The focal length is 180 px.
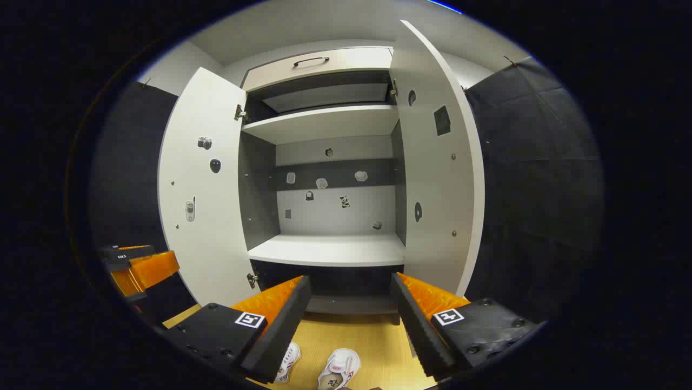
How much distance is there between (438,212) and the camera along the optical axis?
0.752ft

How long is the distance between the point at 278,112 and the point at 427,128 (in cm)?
69.7

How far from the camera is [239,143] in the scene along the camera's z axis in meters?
0.443

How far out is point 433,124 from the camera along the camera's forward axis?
8.35 inches

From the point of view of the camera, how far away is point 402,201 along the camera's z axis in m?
0.519

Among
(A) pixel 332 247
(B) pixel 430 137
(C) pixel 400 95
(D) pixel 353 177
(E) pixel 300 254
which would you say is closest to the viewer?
(B) pixel 430 137

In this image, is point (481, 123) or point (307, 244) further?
point (481, 123)

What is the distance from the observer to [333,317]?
19.94 inches

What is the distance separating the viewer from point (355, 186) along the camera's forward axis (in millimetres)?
666

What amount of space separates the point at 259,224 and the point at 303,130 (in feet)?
1.331

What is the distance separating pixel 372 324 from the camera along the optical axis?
458mm

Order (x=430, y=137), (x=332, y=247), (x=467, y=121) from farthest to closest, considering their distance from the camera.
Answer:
(x=332, y=247) → (x=430, y=137) → (x=467, y=121)

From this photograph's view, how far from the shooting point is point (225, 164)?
38.0cm

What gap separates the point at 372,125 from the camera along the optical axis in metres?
0.537

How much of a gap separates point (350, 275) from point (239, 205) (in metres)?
0.515

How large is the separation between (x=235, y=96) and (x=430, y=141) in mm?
558

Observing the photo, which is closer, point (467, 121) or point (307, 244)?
point (467, 121)

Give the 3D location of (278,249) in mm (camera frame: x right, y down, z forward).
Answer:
(-214, 178, 489)

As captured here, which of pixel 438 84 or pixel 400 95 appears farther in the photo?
pixel 400 95

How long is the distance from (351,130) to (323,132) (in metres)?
0.105

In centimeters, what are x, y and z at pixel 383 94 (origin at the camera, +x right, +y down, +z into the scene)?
(14.8, -47.8, 56.5)

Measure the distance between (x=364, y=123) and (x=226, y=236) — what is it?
0.566 meters

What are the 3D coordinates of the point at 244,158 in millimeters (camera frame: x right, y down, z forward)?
(-329, -147, 470)
